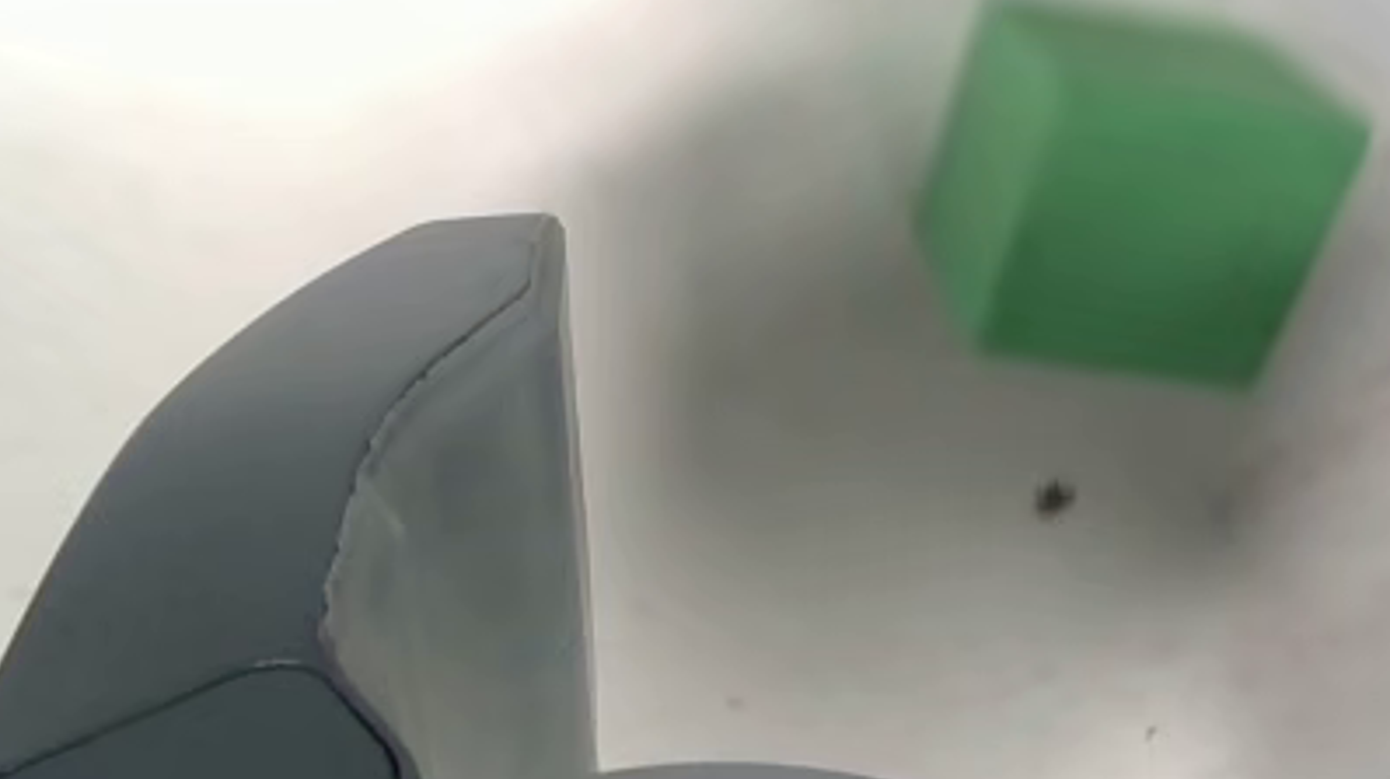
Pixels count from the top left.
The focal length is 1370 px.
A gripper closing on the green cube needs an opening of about 54 mm.
